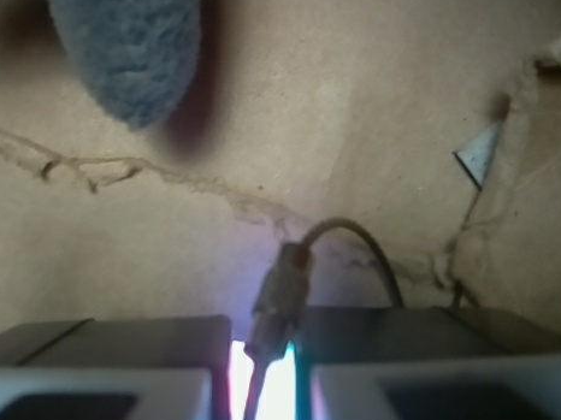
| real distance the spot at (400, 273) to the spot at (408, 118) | 2.7 centimetres. |
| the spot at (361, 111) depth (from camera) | 6.9 centimetres. |
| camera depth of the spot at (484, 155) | 6.9 centimetres. |
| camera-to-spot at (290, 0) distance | 6.8 centimetres. |
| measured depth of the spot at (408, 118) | 6.9 centimetres. |
